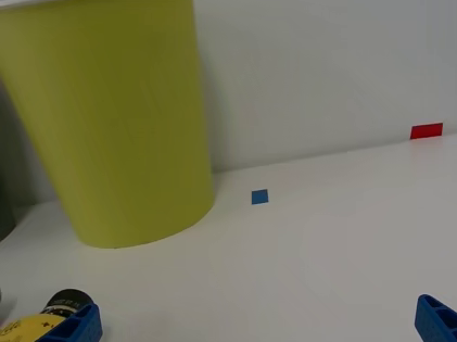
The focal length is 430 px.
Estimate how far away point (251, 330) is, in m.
0.285
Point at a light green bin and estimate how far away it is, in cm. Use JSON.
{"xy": [114, 125], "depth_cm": 37.5}
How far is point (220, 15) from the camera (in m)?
0.504
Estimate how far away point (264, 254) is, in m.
0.372
